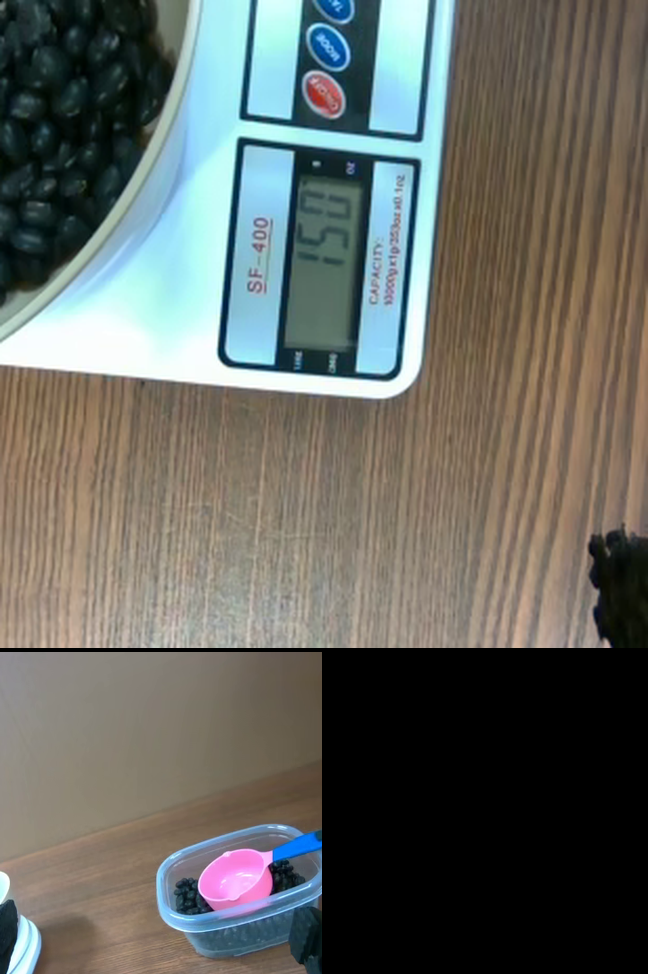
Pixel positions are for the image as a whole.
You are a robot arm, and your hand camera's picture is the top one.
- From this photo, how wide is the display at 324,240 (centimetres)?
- 1.9 centimetres.
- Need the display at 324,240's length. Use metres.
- 0.052 metres.
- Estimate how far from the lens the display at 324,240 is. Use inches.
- 8.0 inches.
